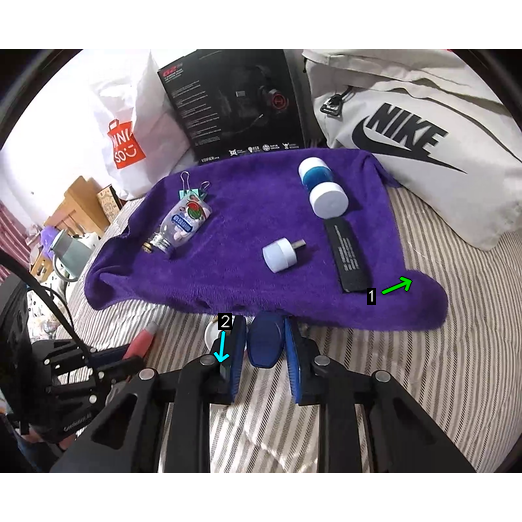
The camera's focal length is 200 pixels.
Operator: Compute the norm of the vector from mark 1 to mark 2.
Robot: They're about 11.4 cm apart.
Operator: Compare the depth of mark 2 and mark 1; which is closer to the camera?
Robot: Mark 2 is closest.
